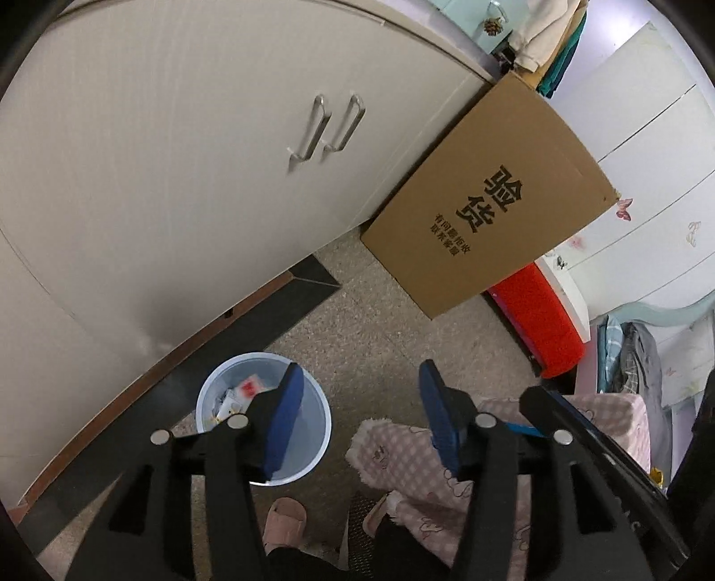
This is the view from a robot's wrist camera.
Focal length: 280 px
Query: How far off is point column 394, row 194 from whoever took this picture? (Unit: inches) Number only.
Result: 37.3
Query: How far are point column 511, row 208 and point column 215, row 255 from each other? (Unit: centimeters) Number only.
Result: 72.3
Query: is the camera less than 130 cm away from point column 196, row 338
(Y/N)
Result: Y
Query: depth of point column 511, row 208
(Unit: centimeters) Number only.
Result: 64.9
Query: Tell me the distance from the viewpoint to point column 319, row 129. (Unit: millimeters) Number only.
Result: 275
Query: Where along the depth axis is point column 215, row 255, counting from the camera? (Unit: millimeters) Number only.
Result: 392
